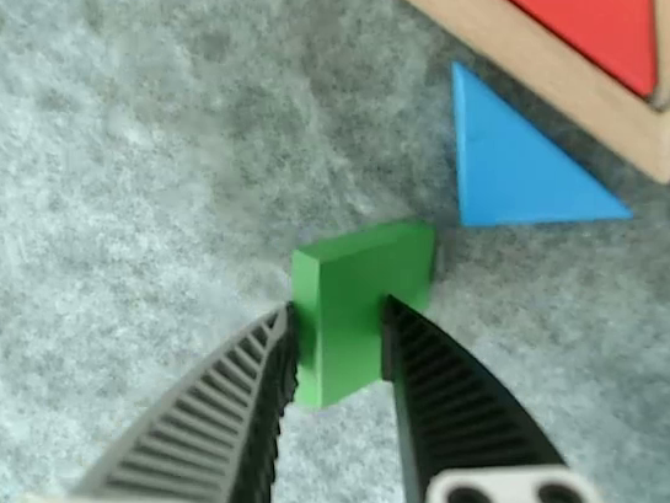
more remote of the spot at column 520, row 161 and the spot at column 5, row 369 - the spot at column 5, row 369
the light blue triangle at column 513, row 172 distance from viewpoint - 4.7 inches
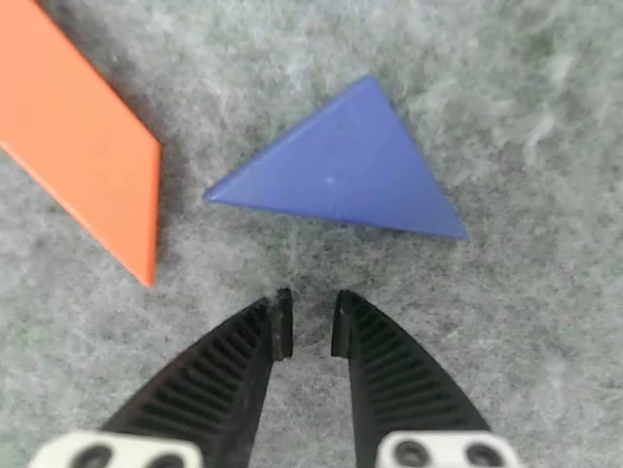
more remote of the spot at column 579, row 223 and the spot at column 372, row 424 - the spot at column 579, row 223
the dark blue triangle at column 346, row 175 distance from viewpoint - 4.0 inches
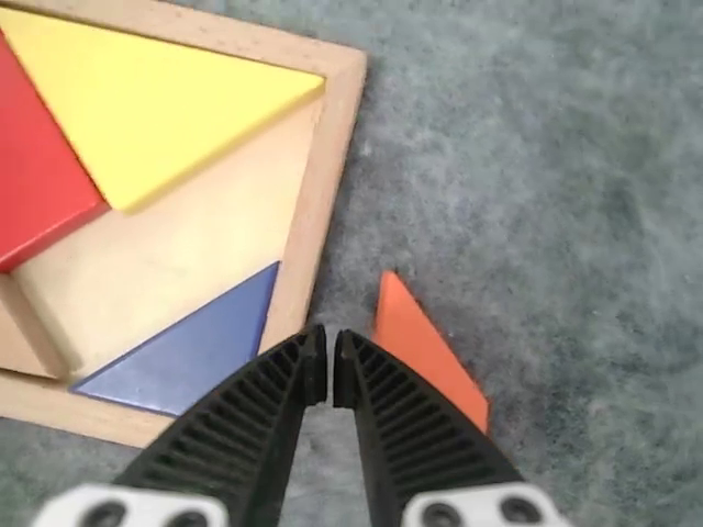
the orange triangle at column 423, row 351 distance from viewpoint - 5.5 inches
